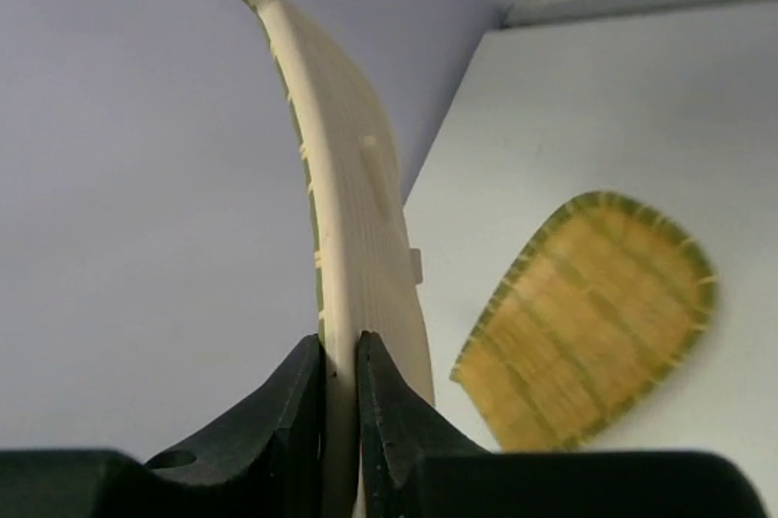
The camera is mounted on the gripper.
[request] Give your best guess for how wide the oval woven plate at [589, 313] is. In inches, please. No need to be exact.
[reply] 8 inches
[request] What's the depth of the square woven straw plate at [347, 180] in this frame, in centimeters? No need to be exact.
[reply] 14 centimeters
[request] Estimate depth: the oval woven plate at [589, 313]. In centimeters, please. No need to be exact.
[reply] 44 centimeters
